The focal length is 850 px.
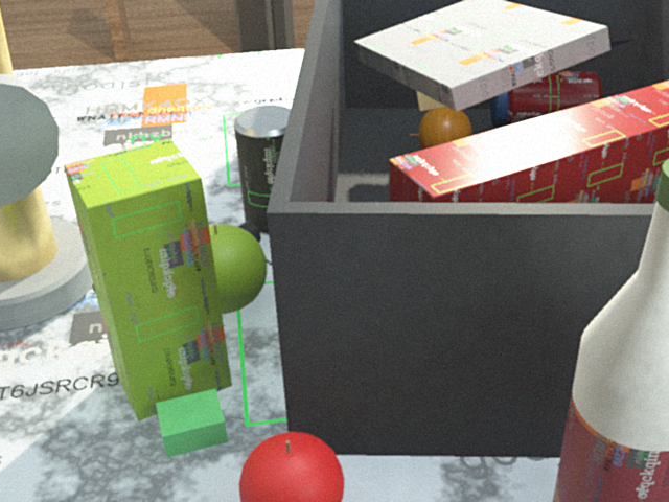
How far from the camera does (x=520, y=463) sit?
635 millimetres

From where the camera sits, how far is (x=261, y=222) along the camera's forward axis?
882 mm

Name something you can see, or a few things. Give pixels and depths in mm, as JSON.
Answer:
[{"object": "block", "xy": [191, 423], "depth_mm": 652}, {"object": "box", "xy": [480, 49], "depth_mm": 776}, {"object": "bottle", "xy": [650, 358], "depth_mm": 425}]

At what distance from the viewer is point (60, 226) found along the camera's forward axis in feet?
2.815

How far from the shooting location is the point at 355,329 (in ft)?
1.887

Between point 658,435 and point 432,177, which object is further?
point 432,177

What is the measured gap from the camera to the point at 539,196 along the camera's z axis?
609 mm

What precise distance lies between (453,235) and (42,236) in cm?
43.1

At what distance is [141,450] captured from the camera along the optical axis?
662mm

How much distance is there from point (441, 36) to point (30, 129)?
39.7 centimetres

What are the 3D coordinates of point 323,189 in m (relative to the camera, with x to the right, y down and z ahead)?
(-0.010, -0.057, 0.790)

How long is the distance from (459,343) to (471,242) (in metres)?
0.084

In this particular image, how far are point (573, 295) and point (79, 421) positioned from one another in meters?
0.400

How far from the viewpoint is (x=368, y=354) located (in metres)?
0.587

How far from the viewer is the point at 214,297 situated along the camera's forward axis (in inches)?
25.88

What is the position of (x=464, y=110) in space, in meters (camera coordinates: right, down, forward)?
(0.171, -0.185, 1.111)
